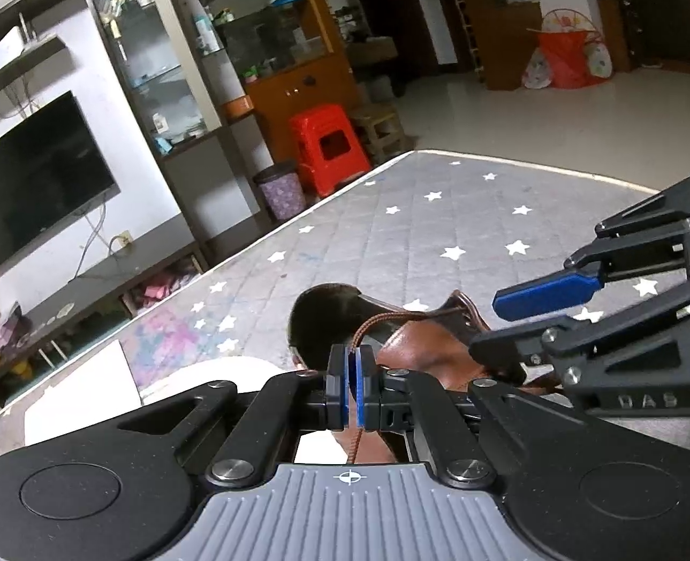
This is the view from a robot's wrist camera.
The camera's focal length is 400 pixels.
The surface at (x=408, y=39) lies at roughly 3.91 m from the camera.
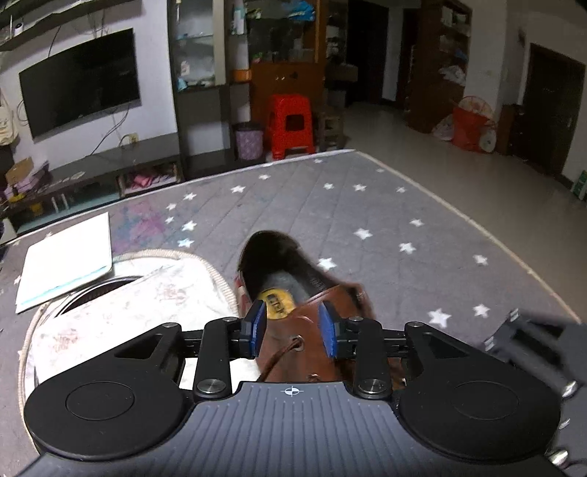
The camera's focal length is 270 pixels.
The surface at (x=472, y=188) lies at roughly 1.95 m from the camera.
